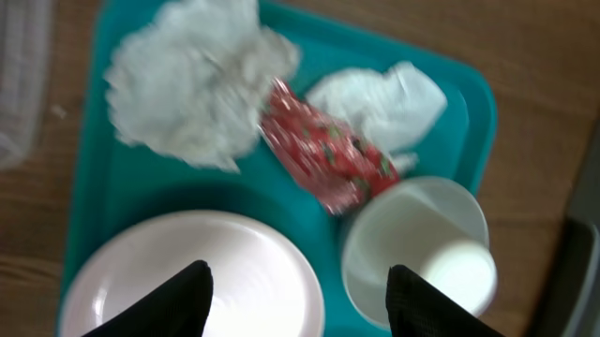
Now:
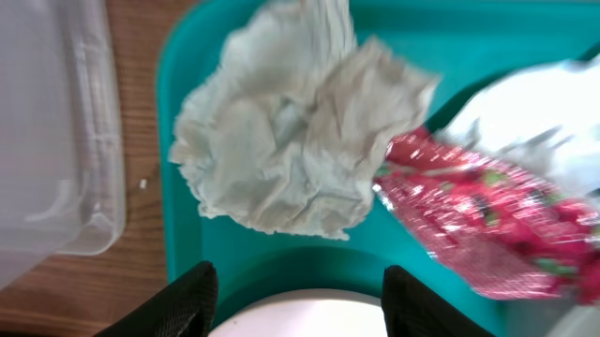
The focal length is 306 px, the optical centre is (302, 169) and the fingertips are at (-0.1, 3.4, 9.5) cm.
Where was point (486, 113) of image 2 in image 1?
[330, 91]
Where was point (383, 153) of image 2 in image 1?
[269, 98]
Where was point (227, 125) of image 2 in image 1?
[158, 69]
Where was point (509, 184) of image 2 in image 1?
[342, 137]
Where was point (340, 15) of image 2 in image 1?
[251, 10]
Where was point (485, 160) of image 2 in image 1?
[328, 120]
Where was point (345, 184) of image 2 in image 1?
[240, 118]
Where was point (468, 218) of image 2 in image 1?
[318, 157]
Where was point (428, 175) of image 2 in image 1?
[295, 122]
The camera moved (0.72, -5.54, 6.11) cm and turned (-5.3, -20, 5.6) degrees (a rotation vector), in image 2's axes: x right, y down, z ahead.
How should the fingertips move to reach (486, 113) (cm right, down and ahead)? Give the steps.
Match in image 1: (330, 91)
Lens distortion: small
Without the rotation = (330, 91) rotated by (5.3, 20, -5.6) degrees = (438, 42)
Shift in y = 42 − 113 = -71 px
Pixels from centre = 42 − 169 = -127 px
Depth = (focal length × move down − pixels from centre × move ahead) / shift = (306 × (-5.54) − (-127) × 6.11) / (-71) = (-1695.24 − (-775.97)) / (-71) = -919.27 / (-71) = 12.9 cm
Right of the camera = (x − centre x) × depth / focal length = (486 − 302) × 12.9 / 306 = 7.8 cm
Down from the camera = (y − centre y) × depth / focal length = (113 − 169) × 12.9 / 306 = -2.4 cm
Offset = (right, down, depth) − fingertips = (7.8, -2.4, 12.9) − (-0.1, 3.4, 9.5) = (7.9, -5.8, 3.4) cm
Between the fingers? no
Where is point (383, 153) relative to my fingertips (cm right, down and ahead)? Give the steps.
Match in image 1: (269, 98)
Lens distortion: small
Without the rotation = (269, 98) rotated by (5.3, 20, -5.6) degrees = (369, 64)
Shift in y = 64 − 153 = -89 px
Pixels from centre = 64 − 169 = -105 px
Depth = (focal length × move down − pixels from centre × move ahead) / shift = (306 × (-5.54) − (-105) × 6.11) / (-89) = (-1695.24 − (-641.55)) / (-89) = -1053.69 / (-89) = 11.8 cm
Right of the camera = (x − centre x) × depth / focal length = (383 − 302) × 11.8 / 306 = 3.1 cm
Down from the camera = (y − centre y) × depth / focal length = (153 − 169) × 11.8 / 306 = -0.6 cm
Offset = (right, down, depth) − fingertips = (3.1, -0.6, 11.8) − (-0.1, 3.4, 9.5) = (3.2, -4.0, 2.3) cm
Between the fingers? no
